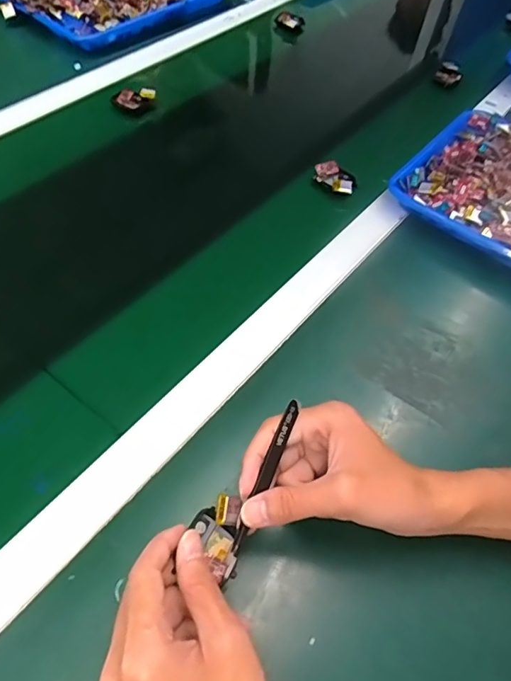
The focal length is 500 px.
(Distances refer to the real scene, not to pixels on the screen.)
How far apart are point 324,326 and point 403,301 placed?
10.0cm

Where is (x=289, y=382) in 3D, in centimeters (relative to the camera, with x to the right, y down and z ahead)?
(3.0, 3.7, 43.9)

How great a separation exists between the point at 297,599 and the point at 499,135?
59.2cm

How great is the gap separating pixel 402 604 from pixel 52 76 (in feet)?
2.50

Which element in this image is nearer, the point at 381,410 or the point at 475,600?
the point at 475,600

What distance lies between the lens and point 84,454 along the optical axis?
15.30 inches

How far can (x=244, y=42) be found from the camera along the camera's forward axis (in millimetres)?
1943

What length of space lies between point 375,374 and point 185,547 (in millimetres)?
235

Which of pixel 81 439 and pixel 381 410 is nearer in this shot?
pixel 81 439

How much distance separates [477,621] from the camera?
1.103ft

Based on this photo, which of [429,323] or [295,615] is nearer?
[295,615]

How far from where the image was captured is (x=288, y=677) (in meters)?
0.31

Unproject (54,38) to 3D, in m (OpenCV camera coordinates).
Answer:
(-0.295, -0.444, 0.738)

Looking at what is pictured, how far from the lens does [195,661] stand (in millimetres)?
251

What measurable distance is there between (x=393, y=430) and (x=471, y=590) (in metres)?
0.13

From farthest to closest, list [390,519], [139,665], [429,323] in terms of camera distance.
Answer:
1. [429,323]
2. [390,519]
3. [139,665]

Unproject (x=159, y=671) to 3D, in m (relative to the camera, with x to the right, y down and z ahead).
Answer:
(-0.046, 0.159, 0.238)

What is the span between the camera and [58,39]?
0.74 meters

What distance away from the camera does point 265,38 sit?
1908mm

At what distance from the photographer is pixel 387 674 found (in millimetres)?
316

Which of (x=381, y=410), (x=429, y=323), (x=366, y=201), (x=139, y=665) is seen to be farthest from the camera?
(x=366, y=201)

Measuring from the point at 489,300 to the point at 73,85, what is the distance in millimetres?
604

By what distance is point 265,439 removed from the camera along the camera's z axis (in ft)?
1.10
